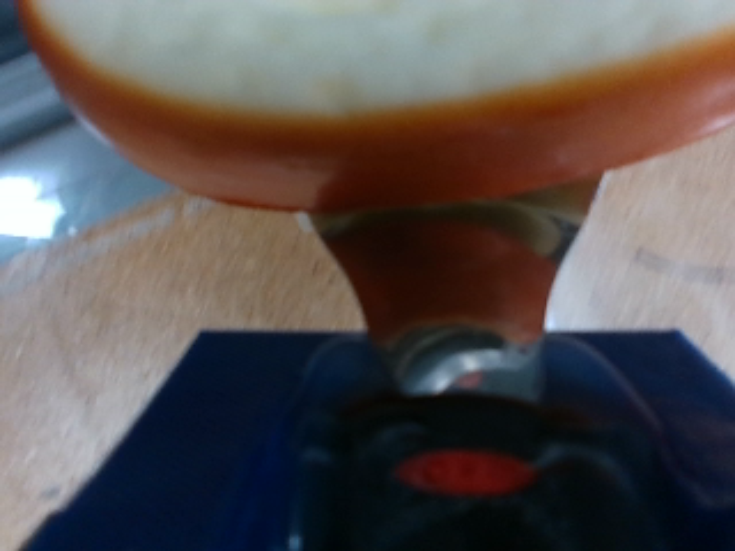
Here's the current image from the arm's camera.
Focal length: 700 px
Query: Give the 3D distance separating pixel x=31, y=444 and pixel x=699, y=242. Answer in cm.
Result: 24.1
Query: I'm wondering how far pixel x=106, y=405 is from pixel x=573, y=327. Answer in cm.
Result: 16.3
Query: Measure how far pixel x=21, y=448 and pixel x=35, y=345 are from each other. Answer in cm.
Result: 3.5
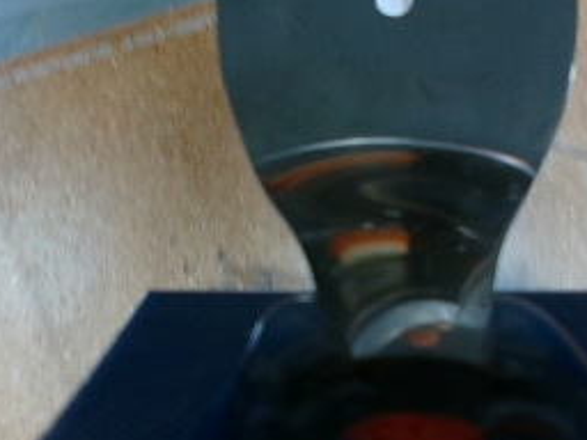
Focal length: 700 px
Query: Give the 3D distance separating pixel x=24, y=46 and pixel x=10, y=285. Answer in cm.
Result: 10.3
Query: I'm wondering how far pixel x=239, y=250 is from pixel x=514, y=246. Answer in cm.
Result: 10.7
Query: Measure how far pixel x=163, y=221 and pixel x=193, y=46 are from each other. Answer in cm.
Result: 6.4
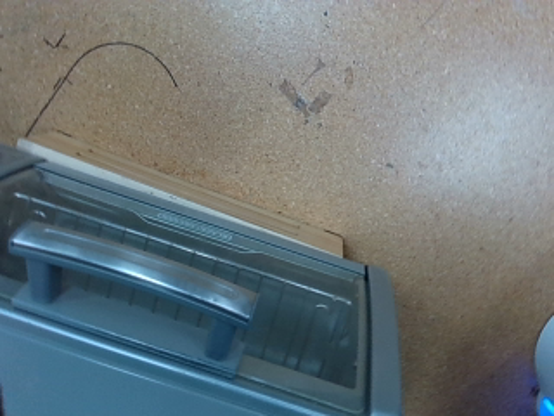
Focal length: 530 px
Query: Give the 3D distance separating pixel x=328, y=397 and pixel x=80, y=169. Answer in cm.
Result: 29.5
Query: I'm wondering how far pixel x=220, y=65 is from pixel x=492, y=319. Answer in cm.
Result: 35.9
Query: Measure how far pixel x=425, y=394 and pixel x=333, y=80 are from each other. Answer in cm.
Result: 33.0
